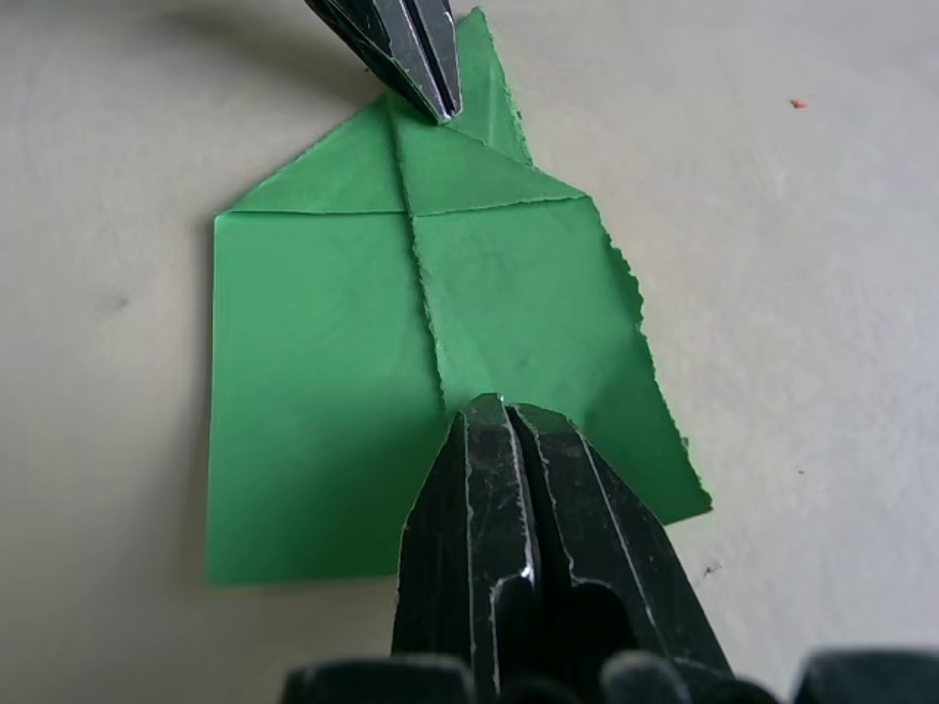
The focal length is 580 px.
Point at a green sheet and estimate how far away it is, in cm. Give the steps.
Position in the image: (408, 272)
Opposite edges: (214, 333), (619, 257)
Size in pixels = √((619 − 214)² + (333 − 257)²) = 412 px
Physical size ≈ 8.8 cm
Distance from the camera = focal length × physical size / size in pixels = 580 × 8.8 / 412 = 12.4 cm
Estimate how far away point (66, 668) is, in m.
0.09
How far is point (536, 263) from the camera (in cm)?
12.7
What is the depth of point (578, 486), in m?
0.07
